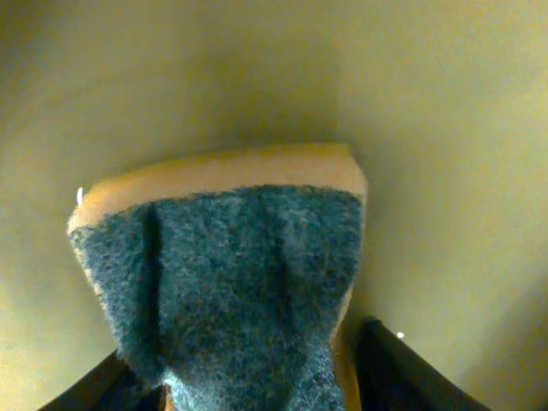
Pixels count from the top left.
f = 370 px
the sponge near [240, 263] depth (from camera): 6.7 cm
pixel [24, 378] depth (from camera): 9.5 cm
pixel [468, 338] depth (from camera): 9.4 cm
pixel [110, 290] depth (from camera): 6.6 cm
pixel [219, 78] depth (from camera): 7.6 cm
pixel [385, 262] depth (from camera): 8.8 cm
